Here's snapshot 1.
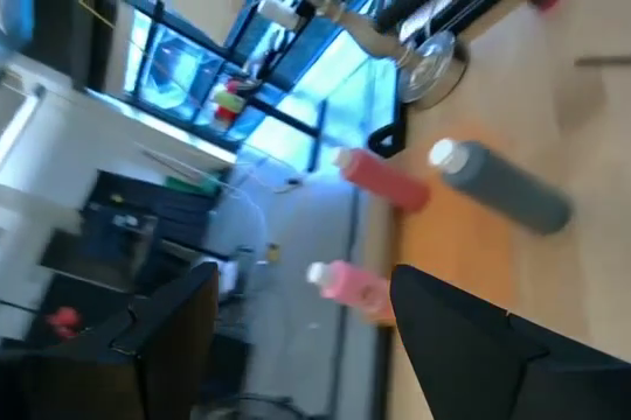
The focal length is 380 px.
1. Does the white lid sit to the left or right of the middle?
right
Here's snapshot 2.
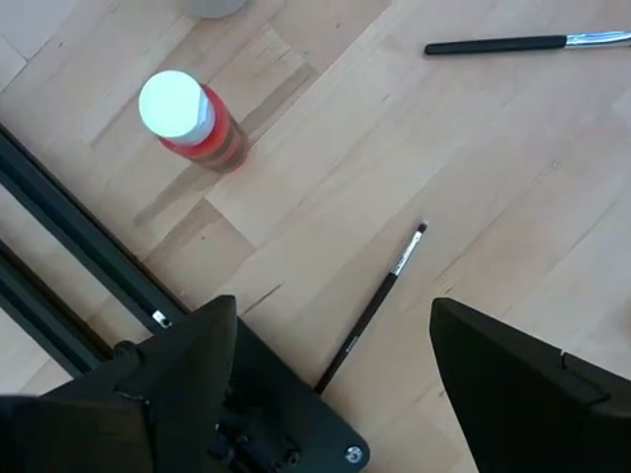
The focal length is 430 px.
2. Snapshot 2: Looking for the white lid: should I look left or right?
left
